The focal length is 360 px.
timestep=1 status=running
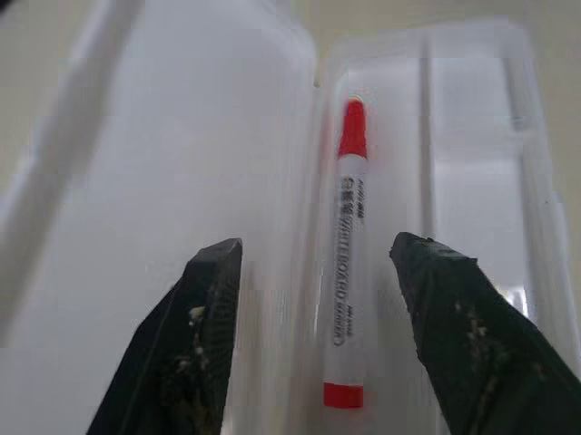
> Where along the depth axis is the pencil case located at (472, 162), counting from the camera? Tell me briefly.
It's roughly 15cm from the lens.
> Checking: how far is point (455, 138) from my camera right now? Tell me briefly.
Close to 15cm.
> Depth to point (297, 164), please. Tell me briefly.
Somewhere near 17cm.
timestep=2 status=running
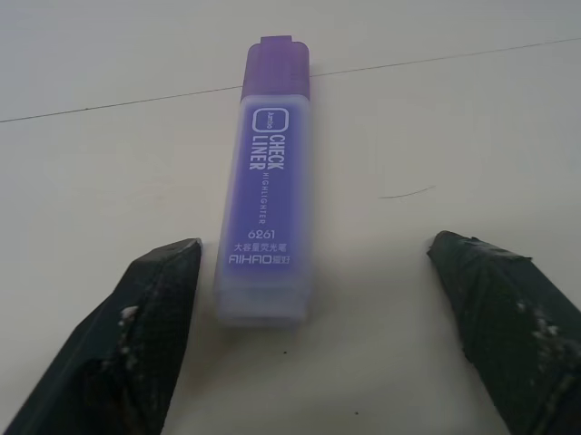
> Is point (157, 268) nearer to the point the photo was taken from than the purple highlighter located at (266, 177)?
Yes
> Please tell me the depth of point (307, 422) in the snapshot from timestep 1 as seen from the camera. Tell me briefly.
13cm from the camera.
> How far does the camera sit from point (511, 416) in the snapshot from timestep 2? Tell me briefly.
7cm, roughly.
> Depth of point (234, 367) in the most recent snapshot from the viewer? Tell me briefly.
Estimated at 9cm.
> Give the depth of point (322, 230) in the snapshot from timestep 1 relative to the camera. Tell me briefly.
About 15cm.
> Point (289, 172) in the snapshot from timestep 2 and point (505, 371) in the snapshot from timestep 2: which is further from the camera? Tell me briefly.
That's point (289, 172) in the snapshot from timestep 2.
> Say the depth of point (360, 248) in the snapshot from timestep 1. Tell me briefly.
Approximately 14cm.
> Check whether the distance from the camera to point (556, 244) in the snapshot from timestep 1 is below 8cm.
No
